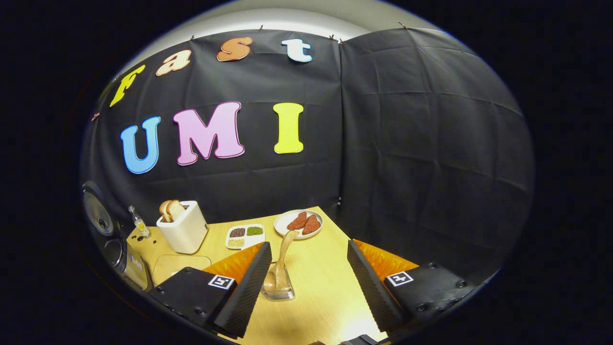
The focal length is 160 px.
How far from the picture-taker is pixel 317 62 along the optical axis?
761mm

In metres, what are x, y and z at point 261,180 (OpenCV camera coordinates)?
(-0.242, 0.025, 0.782)

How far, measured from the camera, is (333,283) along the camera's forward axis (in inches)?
12.30

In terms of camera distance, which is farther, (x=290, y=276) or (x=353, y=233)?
(x=353, y=233)

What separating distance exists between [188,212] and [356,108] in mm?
1066

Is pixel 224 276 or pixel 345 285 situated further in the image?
pixel 345 285

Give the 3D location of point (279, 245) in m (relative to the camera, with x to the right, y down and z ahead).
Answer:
(-0.098, 0.278, 0.496)

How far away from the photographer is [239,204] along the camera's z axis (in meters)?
0.750

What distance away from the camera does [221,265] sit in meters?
0.083

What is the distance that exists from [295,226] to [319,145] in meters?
0.553

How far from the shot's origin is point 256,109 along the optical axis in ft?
2.245

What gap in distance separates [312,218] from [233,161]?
481mm

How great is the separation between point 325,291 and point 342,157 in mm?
882

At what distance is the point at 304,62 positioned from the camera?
0.725 m

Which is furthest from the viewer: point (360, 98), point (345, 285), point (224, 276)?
point (360, 98)

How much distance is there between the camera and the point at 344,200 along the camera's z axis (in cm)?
104.2

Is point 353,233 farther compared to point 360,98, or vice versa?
point 353,233

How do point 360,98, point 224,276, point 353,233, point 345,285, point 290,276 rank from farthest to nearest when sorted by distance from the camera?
point 353,233, point 360,98, point 290,276, point 345,285, point 224,276

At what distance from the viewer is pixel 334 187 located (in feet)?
3.386

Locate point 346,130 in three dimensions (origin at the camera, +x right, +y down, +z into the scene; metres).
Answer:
(0.251, -0.338, 0.921)

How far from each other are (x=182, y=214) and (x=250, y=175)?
0.416 m

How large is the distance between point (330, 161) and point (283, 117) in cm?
42.5

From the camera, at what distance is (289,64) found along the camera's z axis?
689 mm
